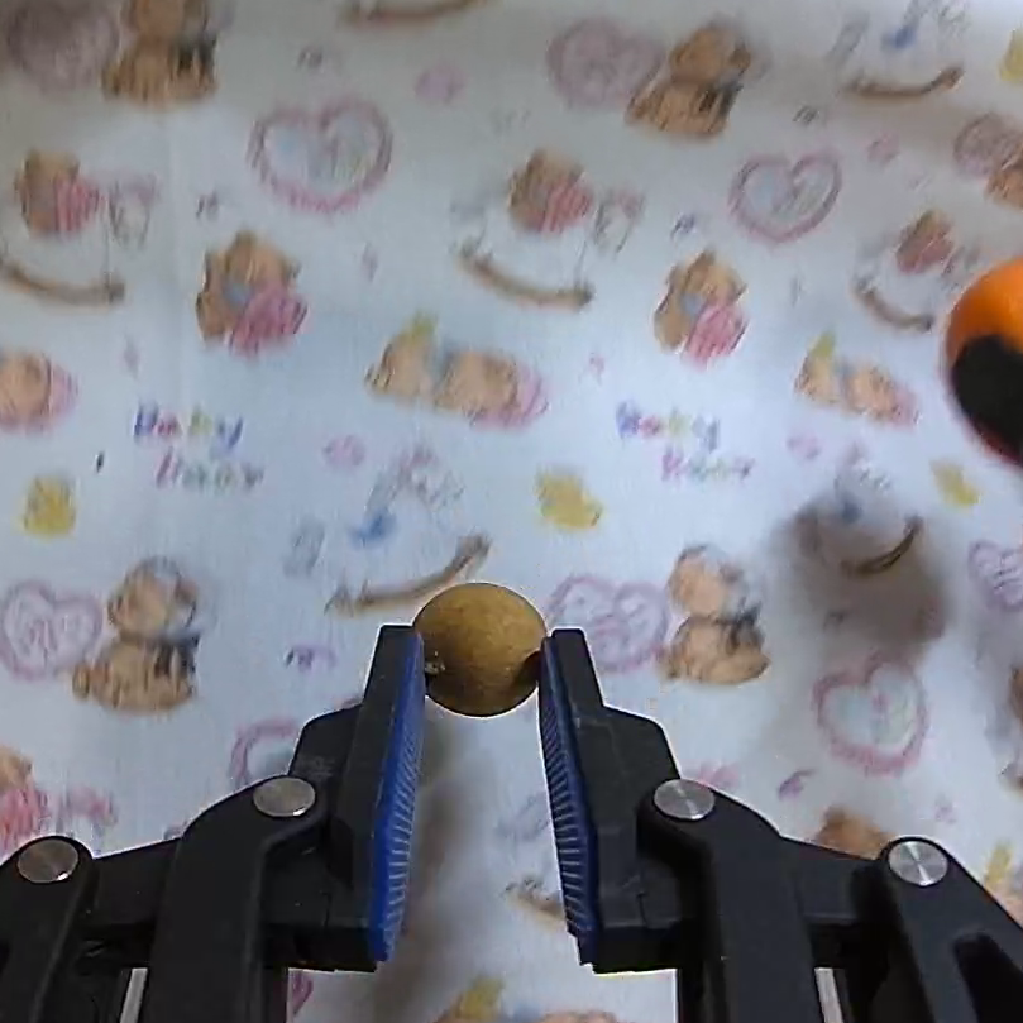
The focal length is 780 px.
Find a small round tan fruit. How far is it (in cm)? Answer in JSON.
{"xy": [478, 635], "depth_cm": 11.5}
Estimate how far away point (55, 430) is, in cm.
18.9
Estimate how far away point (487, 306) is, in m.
0.22
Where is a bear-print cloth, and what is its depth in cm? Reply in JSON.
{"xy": [288, 235], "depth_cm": 19.8}
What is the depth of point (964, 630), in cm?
18.3
